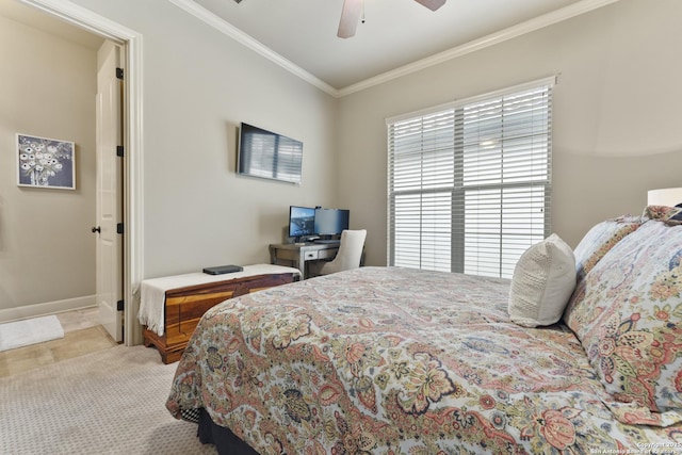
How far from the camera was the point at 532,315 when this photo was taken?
101cm

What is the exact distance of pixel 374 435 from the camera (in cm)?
70

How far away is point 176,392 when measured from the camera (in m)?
1.21

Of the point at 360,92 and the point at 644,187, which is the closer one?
the point at 644,187

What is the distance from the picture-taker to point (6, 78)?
2854mm

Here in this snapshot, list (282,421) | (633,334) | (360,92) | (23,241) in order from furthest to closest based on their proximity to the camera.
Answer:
(360,92)
(23,241)
(282,421)
(633,334)

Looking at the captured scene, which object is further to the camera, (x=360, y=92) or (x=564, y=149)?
(x=360, y=92)

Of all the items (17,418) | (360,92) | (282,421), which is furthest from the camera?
(360,92)

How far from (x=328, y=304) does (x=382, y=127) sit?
3.17 m

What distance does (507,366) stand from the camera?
28.2 inches

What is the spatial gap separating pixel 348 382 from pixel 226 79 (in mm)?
3161

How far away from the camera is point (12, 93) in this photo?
2.88 m

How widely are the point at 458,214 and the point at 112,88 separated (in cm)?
351

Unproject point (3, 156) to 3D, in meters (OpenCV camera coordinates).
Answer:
(-3.34, -0.71, 2.86)

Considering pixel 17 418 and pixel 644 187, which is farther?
pixel 644 187

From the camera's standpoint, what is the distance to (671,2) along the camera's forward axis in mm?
2262

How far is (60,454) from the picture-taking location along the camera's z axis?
124 centimetres

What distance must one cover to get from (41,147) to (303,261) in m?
3.01

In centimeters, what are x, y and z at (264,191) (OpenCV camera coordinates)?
(-89, -42, 338)

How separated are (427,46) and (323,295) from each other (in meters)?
3.14

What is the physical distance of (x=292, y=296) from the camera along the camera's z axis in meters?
1.32

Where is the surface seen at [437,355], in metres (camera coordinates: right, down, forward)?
(0.26, 0.34, 0.77)

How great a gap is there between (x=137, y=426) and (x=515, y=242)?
3220 mm
